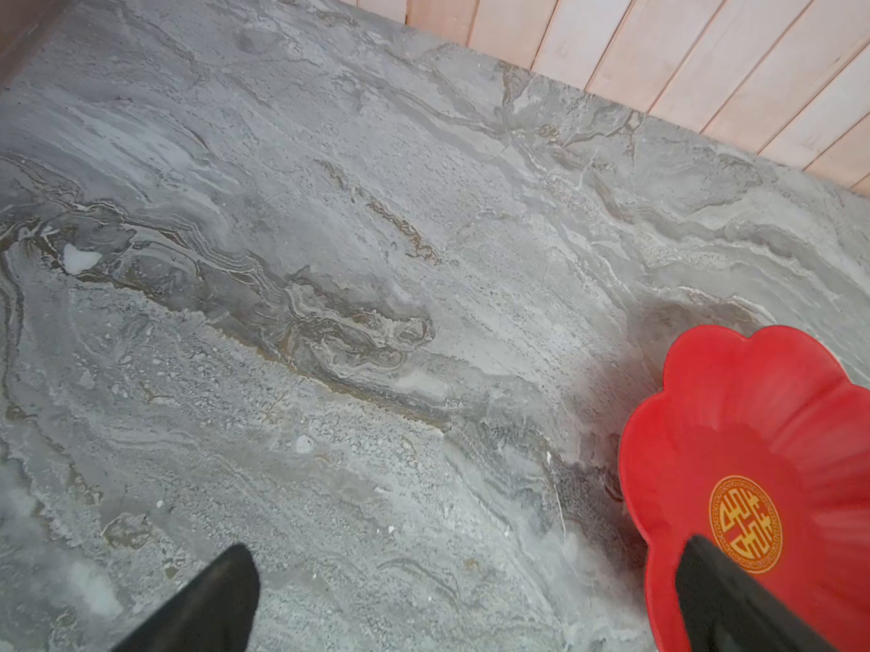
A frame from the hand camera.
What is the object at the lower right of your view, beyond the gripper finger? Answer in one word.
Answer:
Bowl
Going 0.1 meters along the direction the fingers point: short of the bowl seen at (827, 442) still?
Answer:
yes
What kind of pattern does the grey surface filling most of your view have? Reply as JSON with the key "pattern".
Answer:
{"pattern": "marbled"}
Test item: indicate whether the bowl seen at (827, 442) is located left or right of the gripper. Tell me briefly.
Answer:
From the hand's current position, the bowl seen at (827, 442) is to the right.
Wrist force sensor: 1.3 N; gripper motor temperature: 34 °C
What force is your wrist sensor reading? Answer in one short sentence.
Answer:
My wrist force sensor reads 1.3 N.
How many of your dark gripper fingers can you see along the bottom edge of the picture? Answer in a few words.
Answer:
Two gripper fingers.
